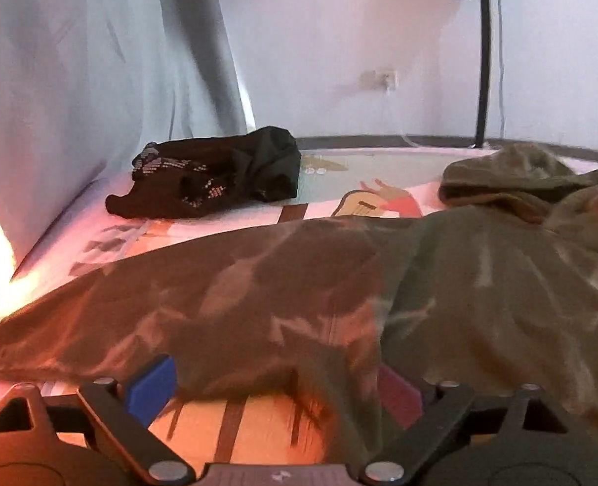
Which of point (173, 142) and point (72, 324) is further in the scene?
point (173, 142)

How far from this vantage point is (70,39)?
0.526 metres

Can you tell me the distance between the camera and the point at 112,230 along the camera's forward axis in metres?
0.521

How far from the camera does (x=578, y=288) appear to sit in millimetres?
321

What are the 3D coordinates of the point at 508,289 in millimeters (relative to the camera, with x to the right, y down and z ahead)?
(212, 43, 330)

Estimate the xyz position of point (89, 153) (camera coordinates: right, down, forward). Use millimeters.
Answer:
(-419, -188, 652)

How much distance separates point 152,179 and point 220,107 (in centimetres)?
82.4

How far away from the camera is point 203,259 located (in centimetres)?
41.1

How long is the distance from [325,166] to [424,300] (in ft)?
1.159

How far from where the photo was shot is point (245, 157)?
1.664 ft

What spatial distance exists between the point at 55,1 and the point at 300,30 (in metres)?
0.971

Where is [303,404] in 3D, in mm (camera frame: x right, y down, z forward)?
(5, 132, 284)

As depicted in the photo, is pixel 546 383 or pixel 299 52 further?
pixel 299 52

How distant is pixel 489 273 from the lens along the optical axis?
0.351 m

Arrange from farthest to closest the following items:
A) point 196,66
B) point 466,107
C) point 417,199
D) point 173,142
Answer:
point 466,107 > point 196,66 > point 173,142 > point 417,199

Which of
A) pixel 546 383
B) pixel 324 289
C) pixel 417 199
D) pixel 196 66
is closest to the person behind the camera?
pixel 546 383

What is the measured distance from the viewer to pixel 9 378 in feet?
1.075

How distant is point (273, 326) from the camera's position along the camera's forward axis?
13.02 inches

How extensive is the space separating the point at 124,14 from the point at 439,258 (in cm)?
90.9

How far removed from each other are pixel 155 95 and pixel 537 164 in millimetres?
998

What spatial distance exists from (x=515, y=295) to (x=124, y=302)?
1.356ft

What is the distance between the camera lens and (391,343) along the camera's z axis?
0.980ft

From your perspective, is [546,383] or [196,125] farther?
[196,125]
